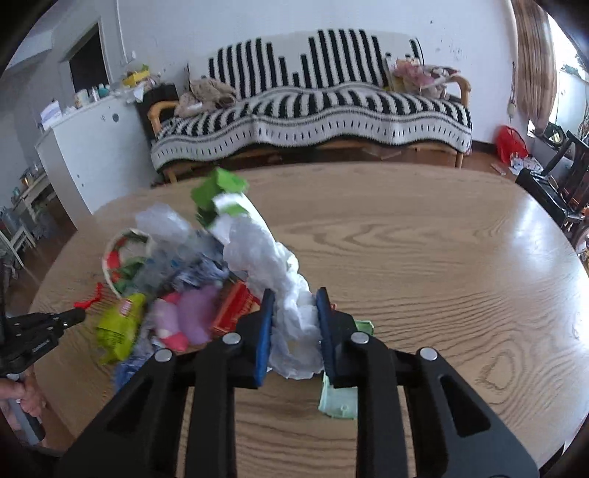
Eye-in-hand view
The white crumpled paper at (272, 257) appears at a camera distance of 5.2 inches.
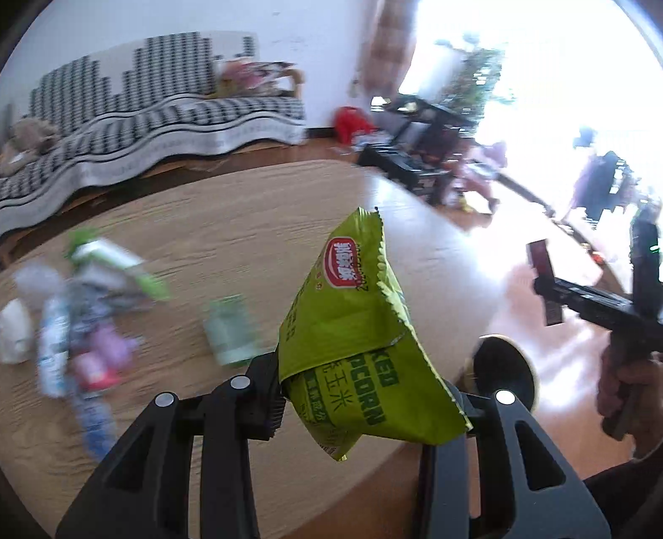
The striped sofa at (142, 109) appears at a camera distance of 34.1 inches.
